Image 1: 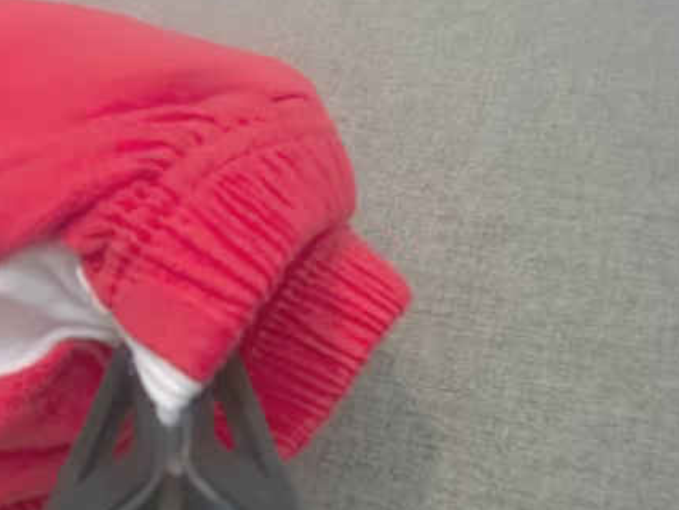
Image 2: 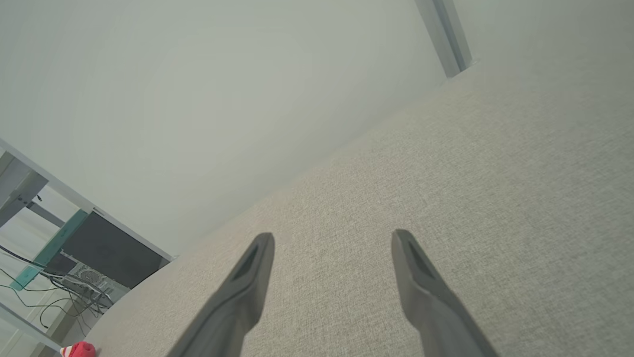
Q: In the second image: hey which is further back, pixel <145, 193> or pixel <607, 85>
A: Pixel <145, 193> is further.
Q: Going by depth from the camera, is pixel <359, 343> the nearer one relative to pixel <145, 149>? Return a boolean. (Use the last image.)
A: true
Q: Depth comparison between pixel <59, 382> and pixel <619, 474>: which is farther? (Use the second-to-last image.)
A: Probably pixel <619, 474>.
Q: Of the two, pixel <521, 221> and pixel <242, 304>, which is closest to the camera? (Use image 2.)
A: Pixel <242, 304> is in front.
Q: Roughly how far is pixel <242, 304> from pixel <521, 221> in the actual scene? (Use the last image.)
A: About 19.0 centimeters apart.
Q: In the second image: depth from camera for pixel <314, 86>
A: About 64.5 centimeters.
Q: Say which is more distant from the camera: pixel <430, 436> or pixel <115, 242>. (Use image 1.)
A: Pixel <430, 436>, by depth.
